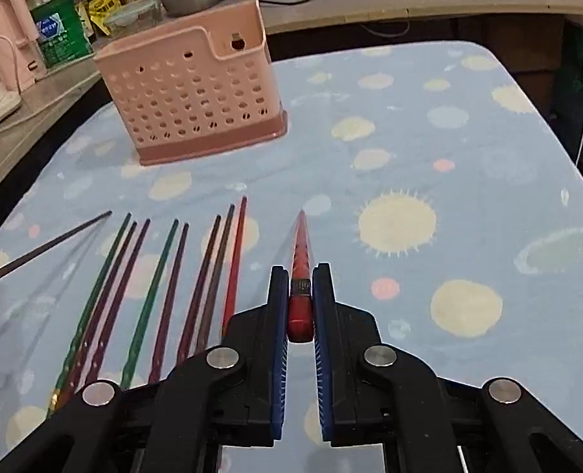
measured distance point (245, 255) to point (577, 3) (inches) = 30.5
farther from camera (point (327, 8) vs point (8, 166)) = point (327, 8)
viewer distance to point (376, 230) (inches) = 12.1
